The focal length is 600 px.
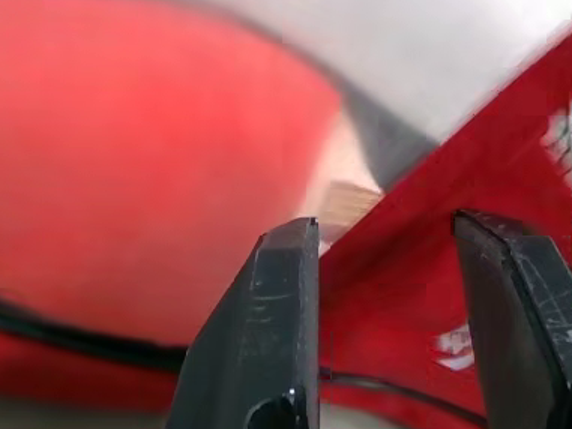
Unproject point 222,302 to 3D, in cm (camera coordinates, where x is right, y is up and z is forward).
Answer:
(-0.8, -1.1, 7.5)

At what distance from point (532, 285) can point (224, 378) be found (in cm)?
3.9

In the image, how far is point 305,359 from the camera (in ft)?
0.213

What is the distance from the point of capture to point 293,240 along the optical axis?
0.281ft

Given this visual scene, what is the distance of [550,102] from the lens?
89 mm

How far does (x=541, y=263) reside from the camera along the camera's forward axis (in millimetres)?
76

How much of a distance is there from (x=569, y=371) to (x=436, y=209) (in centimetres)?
4.1

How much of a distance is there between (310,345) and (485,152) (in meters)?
0.047

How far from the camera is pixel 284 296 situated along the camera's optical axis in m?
0.073

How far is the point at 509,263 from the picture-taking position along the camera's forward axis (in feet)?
0.251

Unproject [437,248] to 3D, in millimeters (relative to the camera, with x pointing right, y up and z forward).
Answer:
(27, -6, 103)

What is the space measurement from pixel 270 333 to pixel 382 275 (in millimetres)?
45

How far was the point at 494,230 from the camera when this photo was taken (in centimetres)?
8.5

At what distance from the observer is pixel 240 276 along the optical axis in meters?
0.079

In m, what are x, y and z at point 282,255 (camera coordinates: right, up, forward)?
(0.000, -0.005, 0.081)

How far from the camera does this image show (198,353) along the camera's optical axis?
0.068m

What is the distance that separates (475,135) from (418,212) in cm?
1.6

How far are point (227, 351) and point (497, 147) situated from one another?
2.19 inches
